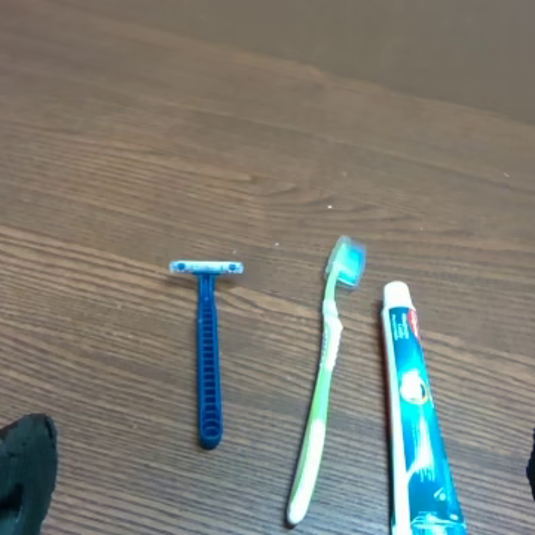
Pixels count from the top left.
From the tips of the fingers, how far forward along the approach axis is the razor at <208, 269>? Report lengths in metres. No need to be exact.
0.19 m
Lateral shift needed to align the end effector with the razor at <208, 269>? Report lengths in metres. No need to be exact.
left: 0.05 m
